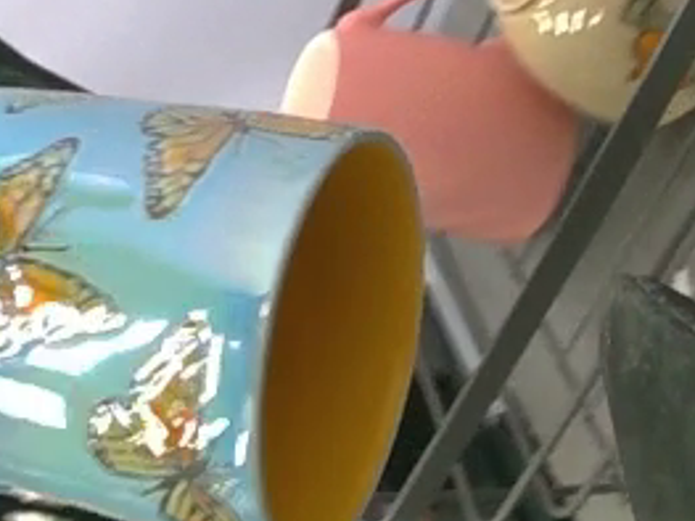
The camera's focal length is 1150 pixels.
Q: Compute the depth of the spot at pixel [196, 284] in camera coordinates.
A: 0.19 m.
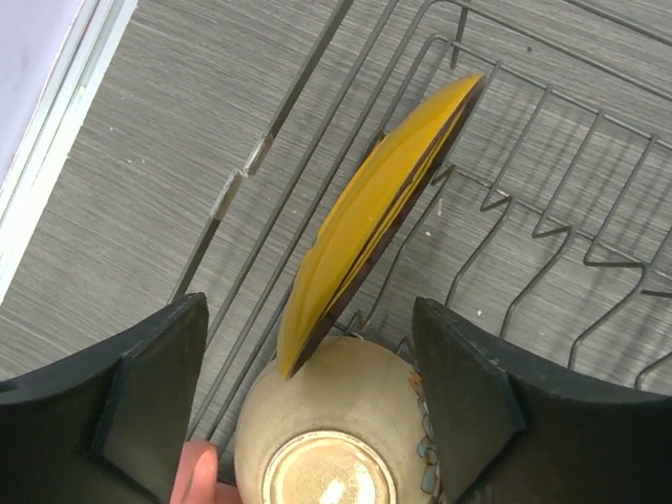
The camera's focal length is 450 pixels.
Q: Compute the depth of the spot at pixel [143, 464] in camera coordinates.
A: 0.10 m.
